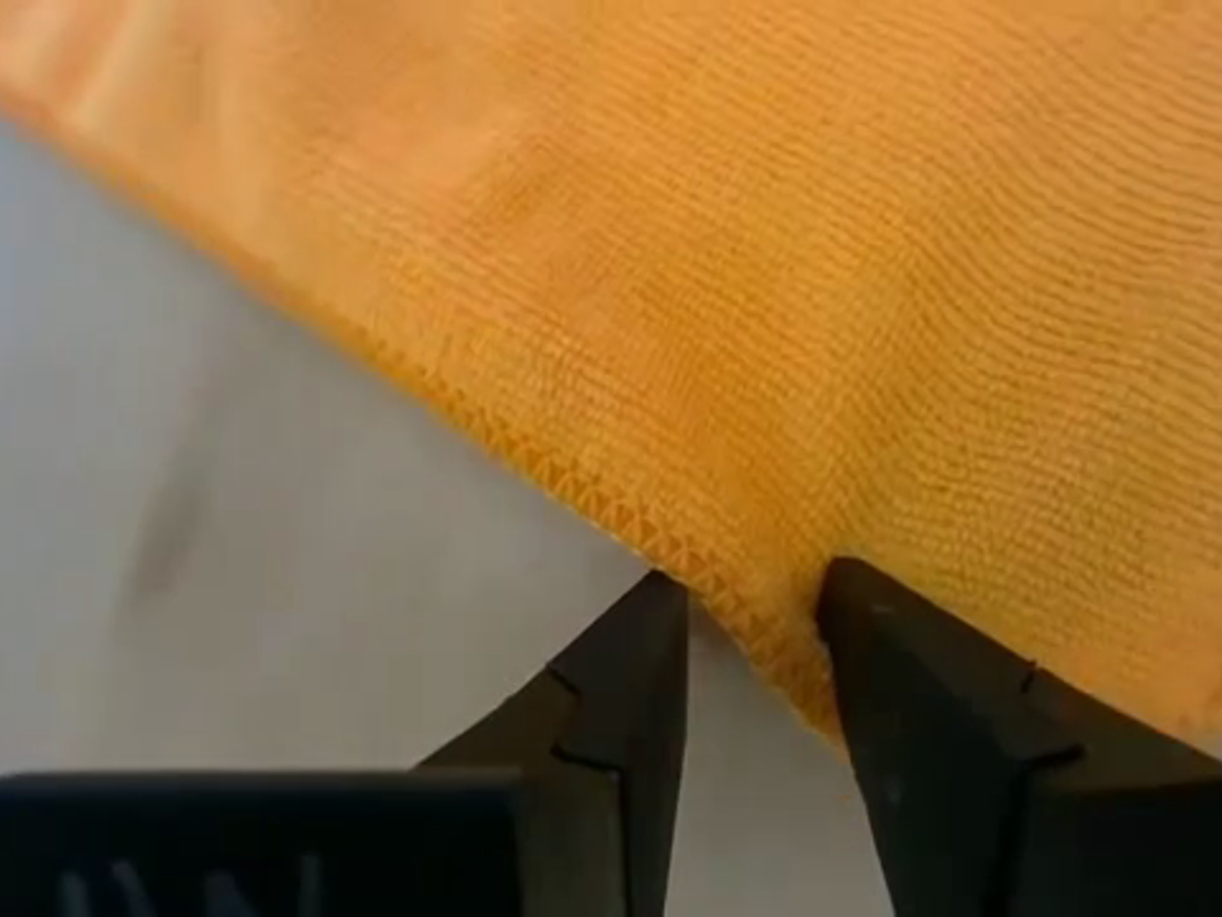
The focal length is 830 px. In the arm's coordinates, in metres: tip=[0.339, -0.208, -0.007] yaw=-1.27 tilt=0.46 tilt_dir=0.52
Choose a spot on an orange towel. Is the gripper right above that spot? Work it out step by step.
Orange towel: at (953, 289)
Spot straight below the gripper: (750, 610)
Offset right in the image ≈ 0.026 m
Offset up in the image ≈ 0.041 m
Image right, in the arm's axes = (cos(yaw), sin(yaw)) = (cos(-1.27), sin(-1.27)) = (0.296, -0.955)
Image up, in the arm's axes = (-sin(yaw), cos(yaw)) = (0.955, 0.296)
Move = offset right · image right + offset up · image up = 0.026 · (0.296, -0.955) + 0.041 · (0.955, 0.296) = (0.047, -0.013) m
Goal = tip + move = (0.339, -0.208) + (0.047, -0.013) = (0.386, -0.221) m
Distance to move = √(0.047² + (-0.013)²) = 0.049 m
Lined up (within 0.02 m)? 0.049 ≥ 0.02, so no
